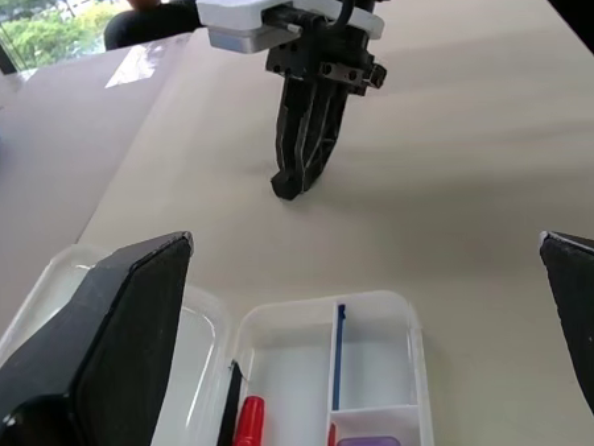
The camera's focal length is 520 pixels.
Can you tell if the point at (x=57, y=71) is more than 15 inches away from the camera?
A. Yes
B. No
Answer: A
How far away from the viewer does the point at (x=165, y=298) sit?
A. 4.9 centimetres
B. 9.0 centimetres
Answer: B
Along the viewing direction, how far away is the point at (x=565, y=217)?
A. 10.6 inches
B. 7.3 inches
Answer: A
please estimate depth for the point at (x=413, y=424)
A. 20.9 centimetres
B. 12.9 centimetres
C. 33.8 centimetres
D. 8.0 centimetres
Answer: A
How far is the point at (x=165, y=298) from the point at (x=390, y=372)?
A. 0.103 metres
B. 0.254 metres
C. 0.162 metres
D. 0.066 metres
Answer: C
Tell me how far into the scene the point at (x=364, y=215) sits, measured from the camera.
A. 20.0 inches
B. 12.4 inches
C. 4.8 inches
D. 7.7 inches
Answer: B
